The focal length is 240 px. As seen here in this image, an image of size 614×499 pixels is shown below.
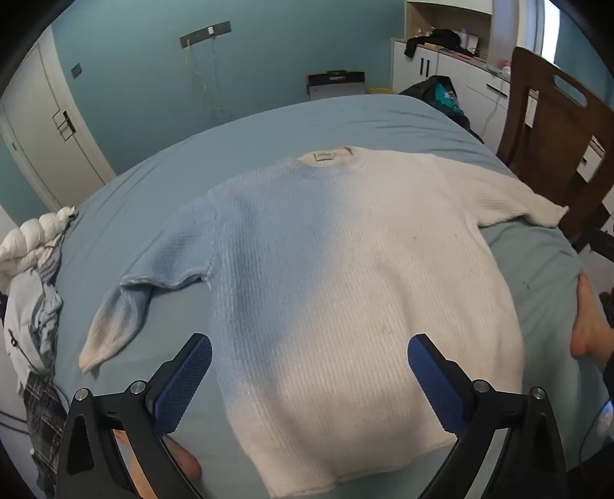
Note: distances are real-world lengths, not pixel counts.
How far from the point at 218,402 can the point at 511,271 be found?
57.8 centimetres

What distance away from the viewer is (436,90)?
0.938 metres

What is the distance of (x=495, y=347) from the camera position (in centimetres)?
25.7

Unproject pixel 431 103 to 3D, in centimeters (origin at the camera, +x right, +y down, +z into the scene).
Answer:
(69.7, -91.2, 97.6)

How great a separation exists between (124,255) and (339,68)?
177.4 centimetres

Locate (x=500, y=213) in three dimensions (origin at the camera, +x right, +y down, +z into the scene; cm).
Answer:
(44.9, -11.7, 40.8)

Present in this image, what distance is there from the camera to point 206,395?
306 mm

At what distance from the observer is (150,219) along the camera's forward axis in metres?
0.544

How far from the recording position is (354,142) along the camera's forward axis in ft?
1.982

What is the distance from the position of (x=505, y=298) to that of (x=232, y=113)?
176.8 centimetres

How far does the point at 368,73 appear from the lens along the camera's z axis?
1349 millimetres

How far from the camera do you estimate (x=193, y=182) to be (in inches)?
23.50

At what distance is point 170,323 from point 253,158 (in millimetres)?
486

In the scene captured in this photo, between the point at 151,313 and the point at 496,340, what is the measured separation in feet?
2.014

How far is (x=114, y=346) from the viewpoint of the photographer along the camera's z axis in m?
0.342

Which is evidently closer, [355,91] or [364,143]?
[364,143]

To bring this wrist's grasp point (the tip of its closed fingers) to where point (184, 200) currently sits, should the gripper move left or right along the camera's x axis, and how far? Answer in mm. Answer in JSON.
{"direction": "left", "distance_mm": 333}

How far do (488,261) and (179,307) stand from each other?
57.1cm

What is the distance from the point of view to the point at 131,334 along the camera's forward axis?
1.187ft

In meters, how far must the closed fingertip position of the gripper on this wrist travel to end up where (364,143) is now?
0.622

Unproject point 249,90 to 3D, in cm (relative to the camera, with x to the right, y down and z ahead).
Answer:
(-40.7, -118.8, 126.2)

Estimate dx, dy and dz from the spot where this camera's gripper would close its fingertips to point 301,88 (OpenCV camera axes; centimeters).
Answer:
(-4.9, -129.0, 122.2)

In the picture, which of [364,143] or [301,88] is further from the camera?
[301,88]
